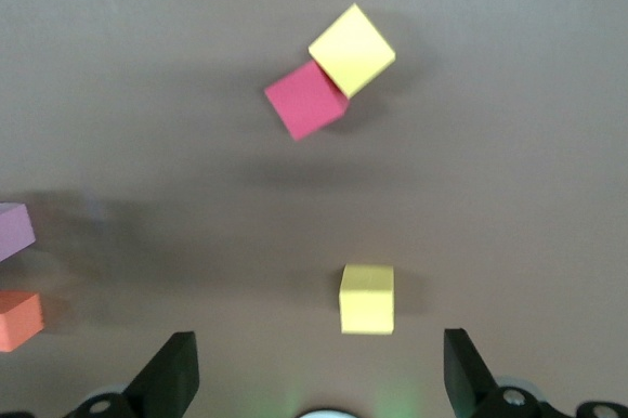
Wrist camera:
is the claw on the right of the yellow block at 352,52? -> No.
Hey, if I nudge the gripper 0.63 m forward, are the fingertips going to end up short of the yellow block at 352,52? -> No.
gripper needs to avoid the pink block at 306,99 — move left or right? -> Right.
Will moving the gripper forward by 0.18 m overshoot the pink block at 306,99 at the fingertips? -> No.
